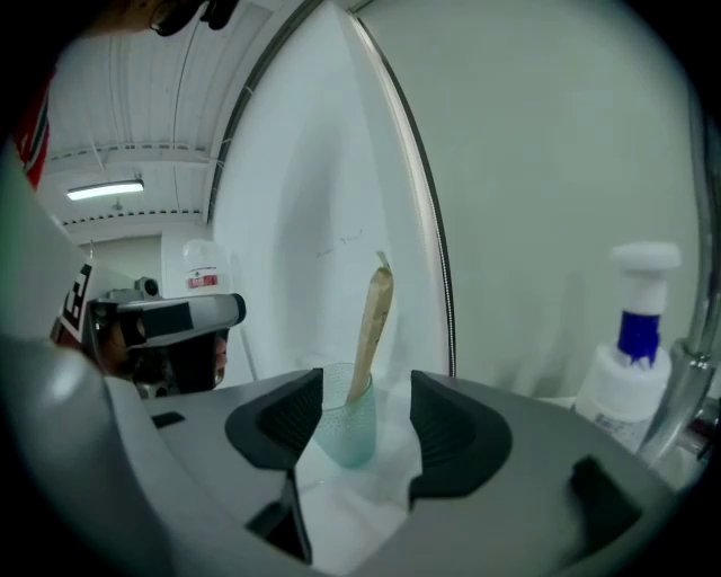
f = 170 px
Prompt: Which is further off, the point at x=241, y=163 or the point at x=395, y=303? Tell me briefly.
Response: The point at x=241, y=163, I'd say.

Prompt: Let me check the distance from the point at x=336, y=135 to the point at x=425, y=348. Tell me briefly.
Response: They're about 36.2cm apart.

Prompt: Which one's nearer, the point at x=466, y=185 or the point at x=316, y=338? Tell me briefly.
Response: The point at x=466, y=185 is closer.

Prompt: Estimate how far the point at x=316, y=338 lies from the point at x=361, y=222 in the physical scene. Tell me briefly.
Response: I'd say 24.4cm.

